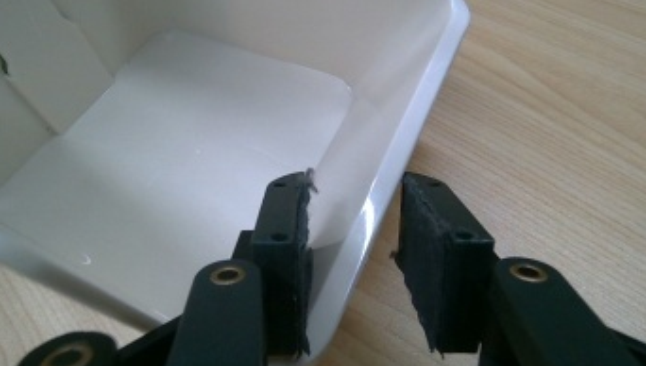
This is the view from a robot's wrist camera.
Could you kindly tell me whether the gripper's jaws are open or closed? The gripper's jaws are open.
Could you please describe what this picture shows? A black two-fingered gripper is positioned with its fingers on either side of the rim of an empty white plastic container on a light wood-grain surface.
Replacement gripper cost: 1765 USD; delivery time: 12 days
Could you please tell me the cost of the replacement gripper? 1765 USD
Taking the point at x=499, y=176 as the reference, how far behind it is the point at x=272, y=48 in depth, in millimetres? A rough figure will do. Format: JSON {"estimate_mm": 34}
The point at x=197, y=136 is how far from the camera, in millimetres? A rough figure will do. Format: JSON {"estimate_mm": 182}
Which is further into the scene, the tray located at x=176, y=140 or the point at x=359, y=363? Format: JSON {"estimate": "tray located at x=176, y=140"}
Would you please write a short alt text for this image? Black gripper fingers straddling the edge of a white container on a wood-grain surface.
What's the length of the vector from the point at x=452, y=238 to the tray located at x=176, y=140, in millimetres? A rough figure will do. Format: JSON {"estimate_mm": 144}
